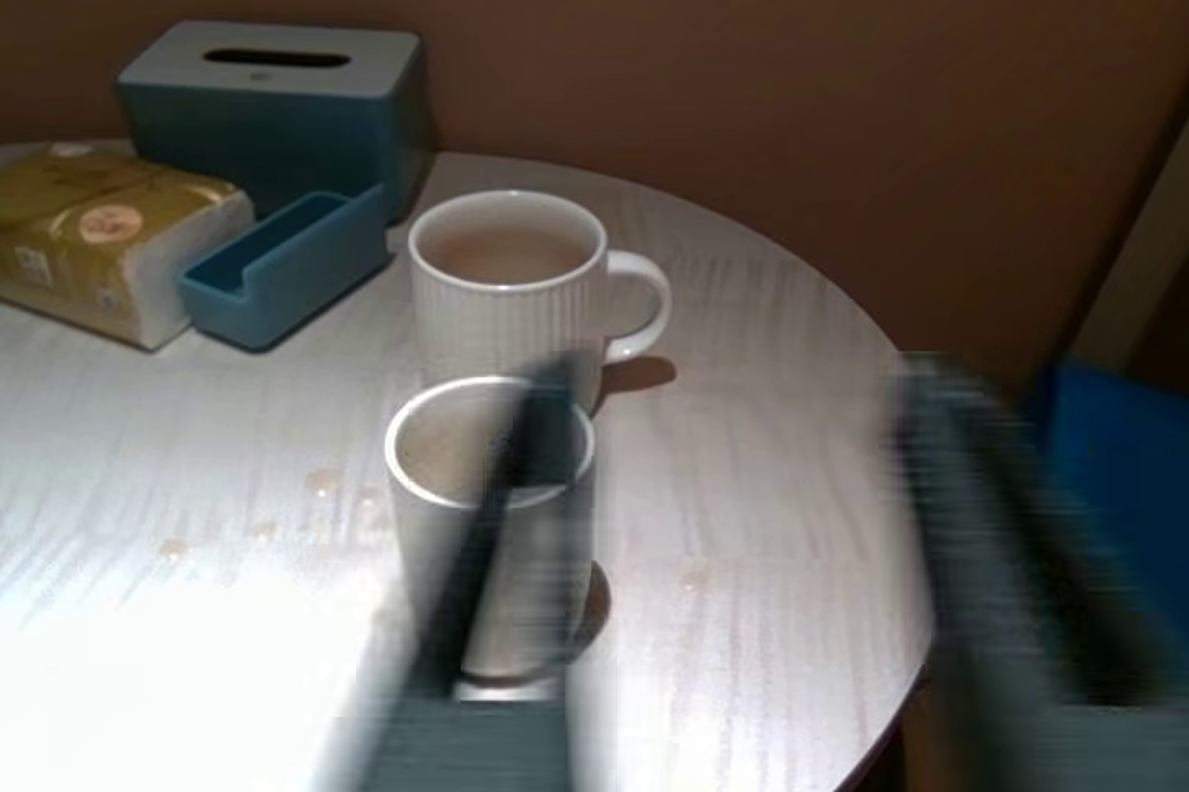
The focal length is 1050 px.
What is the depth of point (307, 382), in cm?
56.1
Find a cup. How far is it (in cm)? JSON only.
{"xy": [513, 255], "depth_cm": 54.7}
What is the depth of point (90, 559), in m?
0.457
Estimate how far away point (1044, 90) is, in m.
0.774
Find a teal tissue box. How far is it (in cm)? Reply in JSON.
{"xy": [281, 108], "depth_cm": 63.3}
